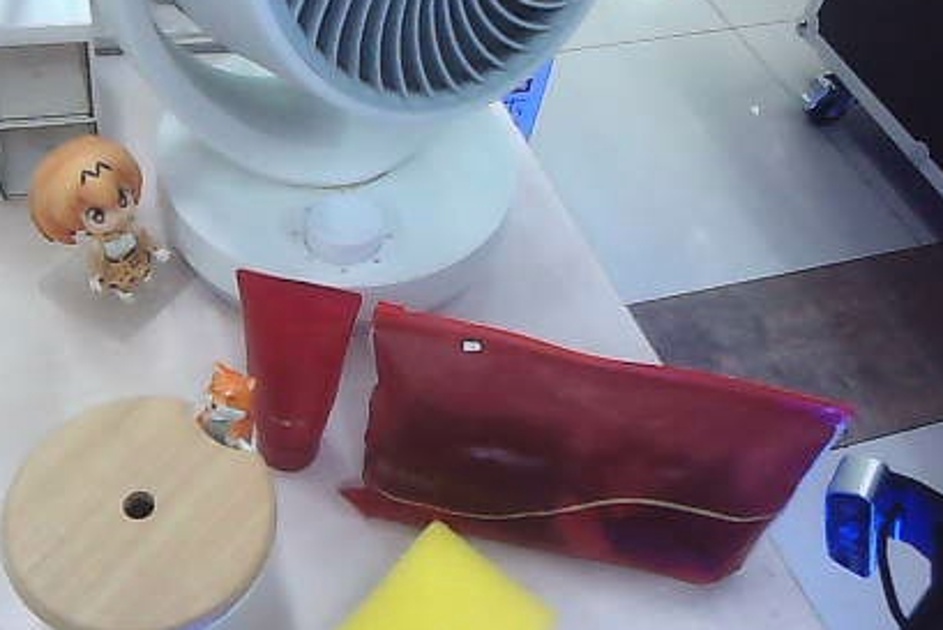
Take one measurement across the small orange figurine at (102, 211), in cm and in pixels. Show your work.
Real size ≈ 8.2 cm
Endpoints: (49, 153), (153, 267)
Apparent size = √((153 − 49)² + (267 − 153)²) = 154 px
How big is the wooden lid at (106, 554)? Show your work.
Real size ≈ 9.2 cm
Endpoints: (42, 619), (216, 444)
Apparent size = √((216 − 42)² + (619 − 444)²) = 247 px
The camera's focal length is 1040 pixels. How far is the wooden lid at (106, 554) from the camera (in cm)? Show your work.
Distance = focal length × real size / apparent size = 1040 × 9.2 / 247 = 38.7 cm
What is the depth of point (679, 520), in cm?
46.7
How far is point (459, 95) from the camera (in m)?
0.463
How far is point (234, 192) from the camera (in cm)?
55.9
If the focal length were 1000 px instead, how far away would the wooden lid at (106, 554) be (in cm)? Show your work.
Distance = focal length × real size / apparent size = 1000 × 9.2 / 247 = 37.2 cm
